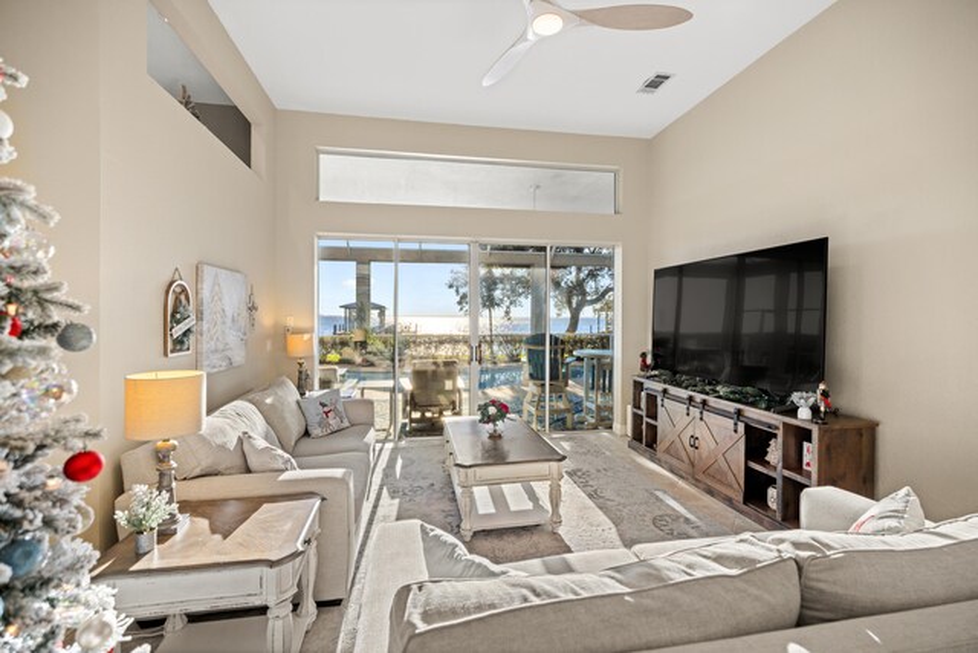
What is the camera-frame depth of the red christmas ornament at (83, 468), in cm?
102.1
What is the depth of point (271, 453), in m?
2.277
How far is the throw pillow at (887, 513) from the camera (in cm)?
138.6
